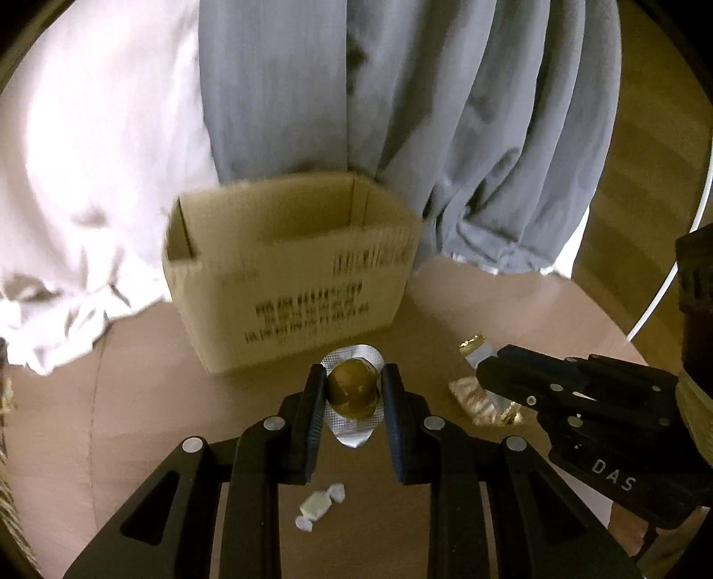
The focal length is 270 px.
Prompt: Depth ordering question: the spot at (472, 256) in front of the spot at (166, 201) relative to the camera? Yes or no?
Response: no

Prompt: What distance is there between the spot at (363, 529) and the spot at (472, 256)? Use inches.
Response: 18.7 in

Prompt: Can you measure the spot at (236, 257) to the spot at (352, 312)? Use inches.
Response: 5.6 in

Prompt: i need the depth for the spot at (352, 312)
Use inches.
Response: 11.4 in

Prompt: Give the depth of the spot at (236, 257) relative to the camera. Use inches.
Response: 7.1 in

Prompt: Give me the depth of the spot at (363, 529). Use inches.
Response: 6.7 in

